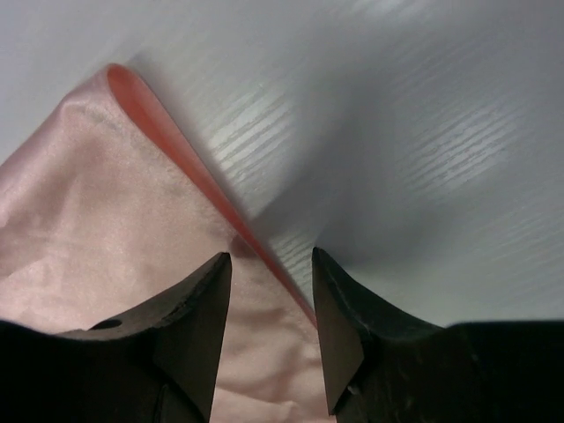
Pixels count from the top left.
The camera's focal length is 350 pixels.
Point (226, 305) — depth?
124 millimeters.

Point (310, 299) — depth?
160 millimeters.

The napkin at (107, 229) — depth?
171 millimeters.

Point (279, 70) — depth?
124 millimeters.

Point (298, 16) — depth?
117 millimeters.

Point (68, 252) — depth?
182 millimeters.

